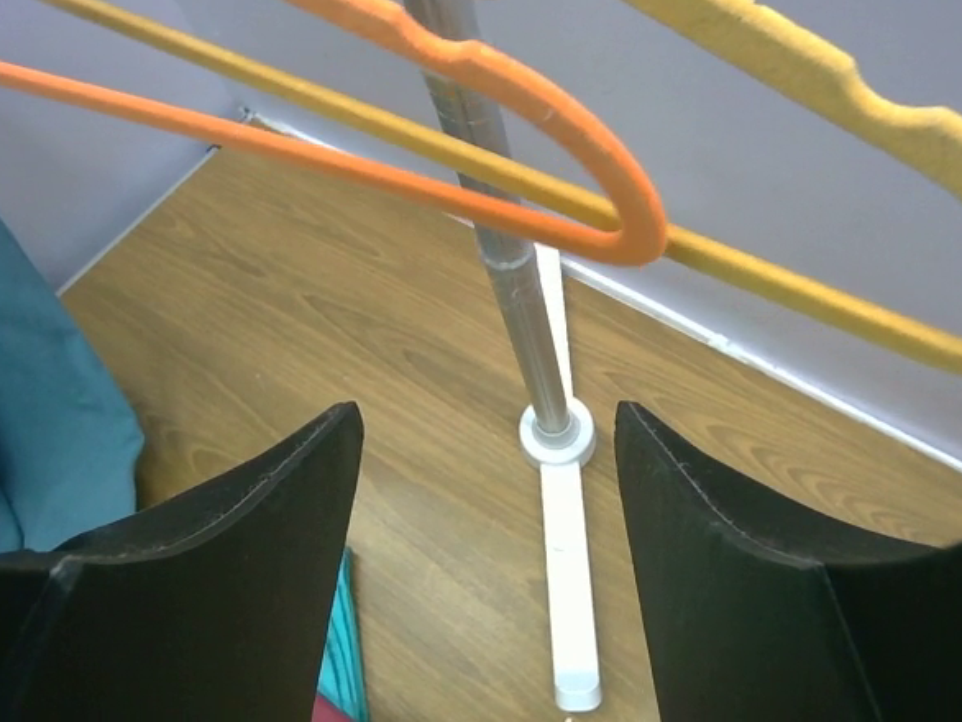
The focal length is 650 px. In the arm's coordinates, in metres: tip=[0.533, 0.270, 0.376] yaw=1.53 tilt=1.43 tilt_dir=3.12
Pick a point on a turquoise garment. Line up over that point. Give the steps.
Turquoise garment: pixel (340, 685)
Going straight down, the gripper lands at: (556, 621)
Error right in the picture: about -0.145 m
Error up in the picture: about -0.037 m
Picture right, in the arm's axes = (cos(yaw), sin(yaw)) = (cos(1.53), sin(1.53)) = (0.041, 0.999)
Picture up, in the arm's axes = (-sin(yaw), cos(yaw)) = (-0.999, 0.041)
Move = error right * picture right + error up * picture up = -0.145 * (0.041, 0.999) + (-0.037) * (-0.999, 0.041) = (0.031, -0.146) m
New position = tip + move = (0.533, 0.270) + (0.031, -0.146) = (0.564, 0.124) m
Length of the move = sqrt(0.031^2 + (-0.146)^2) = 0.149 m
Already lined up (within 0.02 m)? 0.149 >= 0.02, so no
